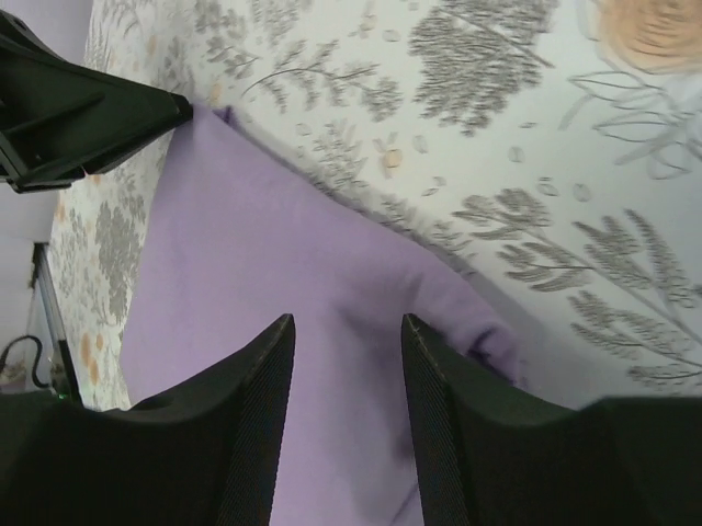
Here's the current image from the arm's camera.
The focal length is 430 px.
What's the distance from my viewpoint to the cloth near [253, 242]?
0.229 m.
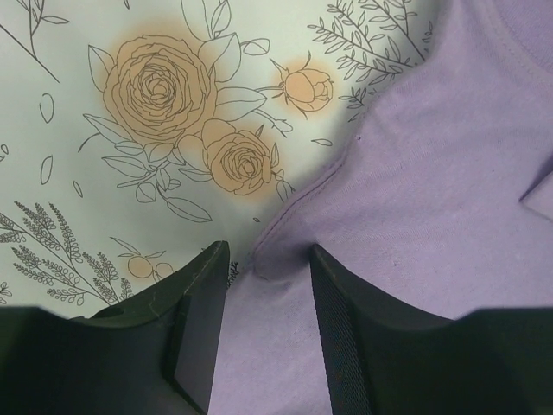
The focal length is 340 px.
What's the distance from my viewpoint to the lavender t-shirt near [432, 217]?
0.153 m.
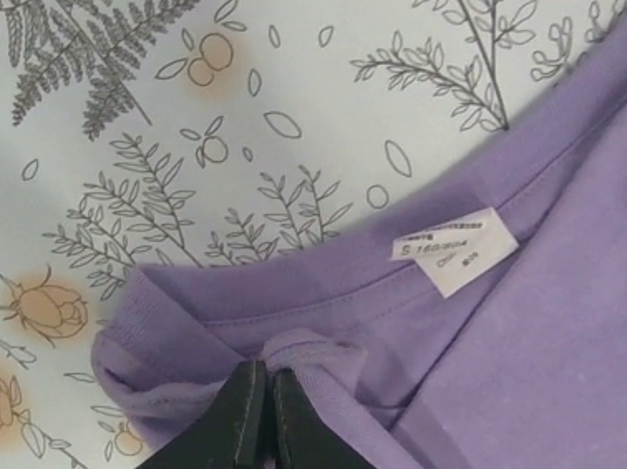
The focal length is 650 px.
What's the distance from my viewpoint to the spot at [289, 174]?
0.176 m.
